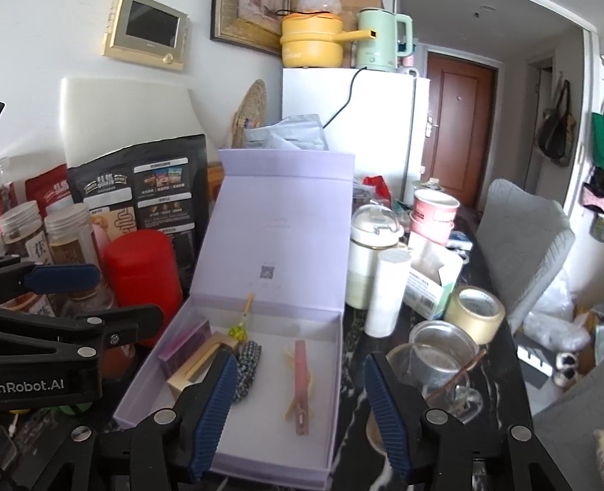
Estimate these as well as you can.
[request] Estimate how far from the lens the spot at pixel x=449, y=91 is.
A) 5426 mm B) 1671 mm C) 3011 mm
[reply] C
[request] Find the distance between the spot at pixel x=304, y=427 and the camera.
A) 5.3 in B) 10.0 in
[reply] B
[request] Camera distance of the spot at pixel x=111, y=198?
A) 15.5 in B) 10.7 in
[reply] A
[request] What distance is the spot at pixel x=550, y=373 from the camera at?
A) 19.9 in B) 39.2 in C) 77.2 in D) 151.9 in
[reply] B
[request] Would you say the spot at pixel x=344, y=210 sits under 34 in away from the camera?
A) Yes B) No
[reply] A
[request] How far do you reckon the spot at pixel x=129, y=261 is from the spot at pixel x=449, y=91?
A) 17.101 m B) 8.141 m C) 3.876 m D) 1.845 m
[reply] C
